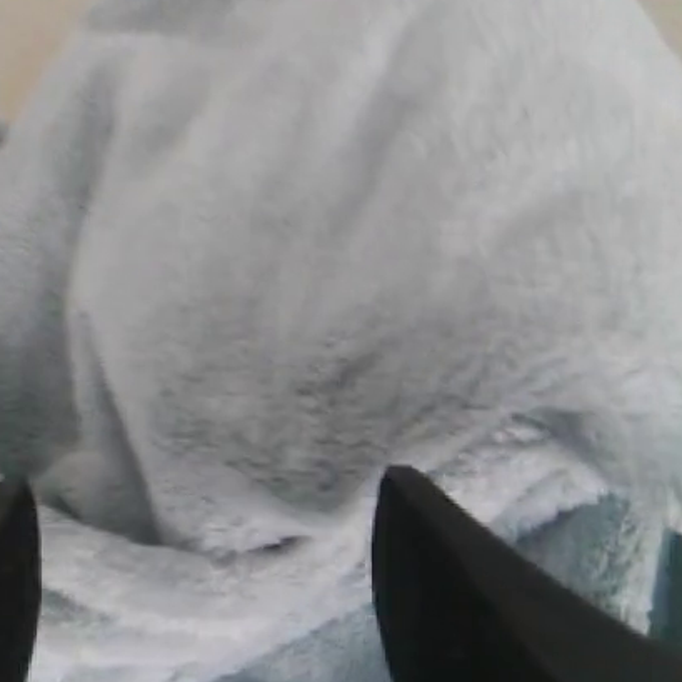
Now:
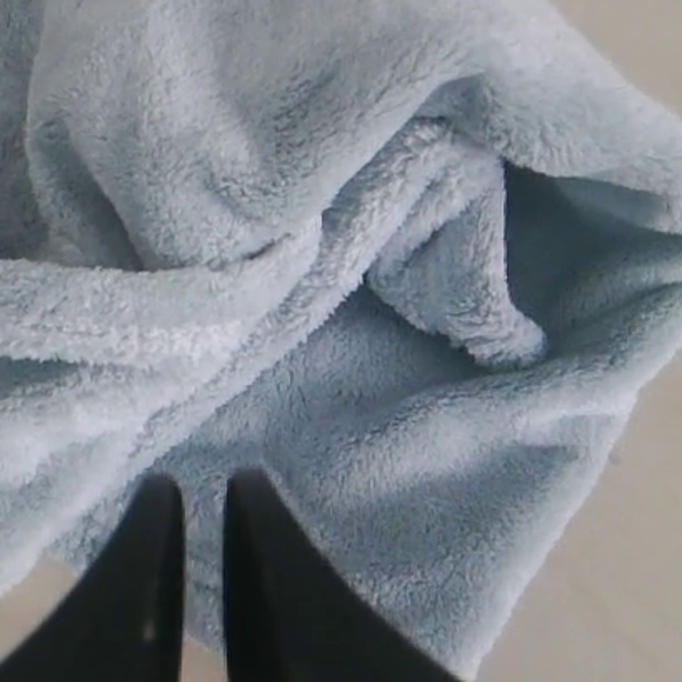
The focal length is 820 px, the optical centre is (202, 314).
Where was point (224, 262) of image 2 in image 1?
[232, 554]
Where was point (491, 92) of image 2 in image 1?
[596, 435]
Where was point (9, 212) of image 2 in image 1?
[70, 372]
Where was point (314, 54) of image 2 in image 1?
[356, 319]
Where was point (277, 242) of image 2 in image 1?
[300, 542]
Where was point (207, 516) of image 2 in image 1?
out of view
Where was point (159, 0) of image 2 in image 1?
[199, 197]
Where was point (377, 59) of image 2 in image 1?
[427, 357]
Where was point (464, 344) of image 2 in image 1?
hidden
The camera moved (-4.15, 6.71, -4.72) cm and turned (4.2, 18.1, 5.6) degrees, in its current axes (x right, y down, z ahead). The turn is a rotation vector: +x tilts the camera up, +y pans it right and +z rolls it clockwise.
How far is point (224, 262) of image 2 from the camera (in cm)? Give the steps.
Match in image 1: (232, 554)
Lens distortion: small
Corrected for the turn = (232, 554) rotated by (-4.2, -18.1, -5.6) degrees = (-7, 640)
Parallax in y = 640 - 262 = 378 px
Pixels from centre = 640 - 314 = 326 px
Depth = (focal length × move down - pixels from centre × move ahead) / parallax = (820 × 6.71 - 326 × (-4.72)) / 378 = (5502.2 - (-1538.72)) / 378 = 7040.92 / 378 = 18.6 cm
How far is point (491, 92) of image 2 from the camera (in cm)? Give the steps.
Match in image 1: (596, 435)
Lens distortion: small
Corrected for the turn = (596, 435) rotated by (-4.2, -18.1, -5.6) degrees = (325, 459)
Parallax in y = 459 - 92 = 367 px
Pixels from centre = 459 - 314 = 145 px
Depth = (focal length × move down - pixels from centre × move ahead) / parallax = (820 × 6.71 - 145 × (-4.72)) / 367 = (5502.2 - (-684.4)) / 367 = 6186.6 / 367 = 16.9 cm
